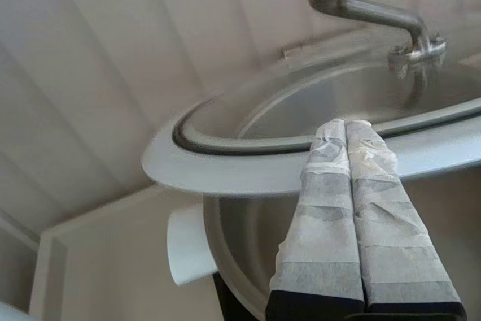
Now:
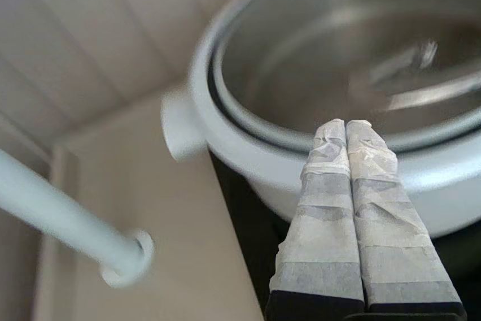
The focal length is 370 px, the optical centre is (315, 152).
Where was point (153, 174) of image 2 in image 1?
[148, 275]
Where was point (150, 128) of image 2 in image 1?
[146, 219]
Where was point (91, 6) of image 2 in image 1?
[98, 103]
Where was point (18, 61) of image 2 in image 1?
[15, 154]
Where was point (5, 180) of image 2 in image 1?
out of view
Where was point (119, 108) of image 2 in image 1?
[114, 194]
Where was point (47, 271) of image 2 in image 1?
out of view
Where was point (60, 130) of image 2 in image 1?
[50, 216]
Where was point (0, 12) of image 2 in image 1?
[3, 110]
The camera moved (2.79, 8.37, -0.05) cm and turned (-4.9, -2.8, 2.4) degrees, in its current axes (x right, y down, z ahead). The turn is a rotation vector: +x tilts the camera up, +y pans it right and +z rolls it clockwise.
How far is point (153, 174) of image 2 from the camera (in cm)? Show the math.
In image 1: (148, 275)
Lens distortion: small
Corrected for the turn = (148, 275) rotated by (4.9, 2.8, -2.4) degrees = (177, 245)
Parallax in y = 245 - 174 = 71 px
Pixels from centre = 245 - 152 = 93 px
Depth = (focal length * move down - pixels from centre * move ahead) / parallax = (370 * 8.37 - 93 * (-0.05)) / 71 = (3096.9 - (-4.65)) / 71 = 3101.55 / 71 = 43.7 cm
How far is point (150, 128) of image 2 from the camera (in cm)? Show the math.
In image 1: (146, 219)
Lens distortion: small
Corrected for the turn = (146, 219) rotated by (4.9, 2.8, -2.4) degrees = (171, 192)
Parallax in y = 192 - 128 = 64 px
Pixels from centre = 192 - 152 = 40 px
Depth = (focal length * move down - pixels from centre * move ahead) / parallax = (370 * 8.37 - 40 * (-0.05)) / 64 = (3096.9 - (-2)) / 64 = 3098.9 / 64 = 48.4 cm
